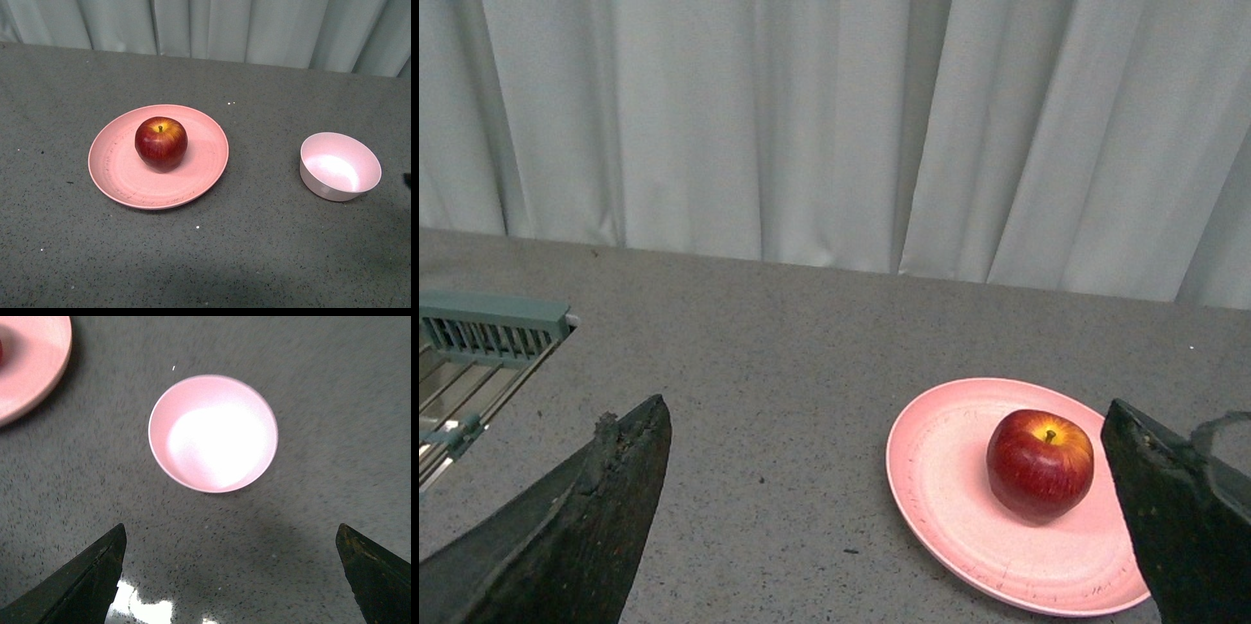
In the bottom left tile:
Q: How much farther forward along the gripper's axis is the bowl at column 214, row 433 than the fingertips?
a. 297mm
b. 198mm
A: b
